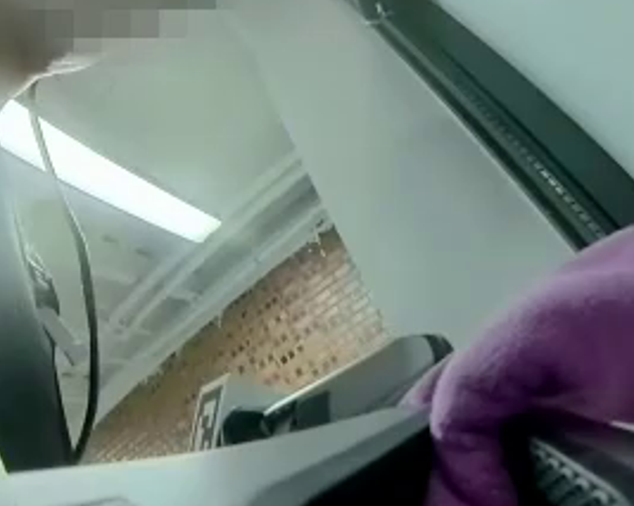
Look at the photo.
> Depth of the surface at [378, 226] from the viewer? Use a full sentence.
The camera is separated from the surface at [378, 226] by 59.1 cm.
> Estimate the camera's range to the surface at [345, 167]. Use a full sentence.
Looking through the camera, the surface at [345, 167] is about 66.3 cm away.
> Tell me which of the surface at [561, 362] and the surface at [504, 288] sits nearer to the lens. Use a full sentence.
Of the surface at [561, 362] and the surface at [504, 288], nearest the camera position is the surface at [561, 362].
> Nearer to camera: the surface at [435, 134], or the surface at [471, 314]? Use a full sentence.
In this photo, of the surface at [435, 134] and the surface at [471, 314], the one closer to the camera is the surface at [471, 314].
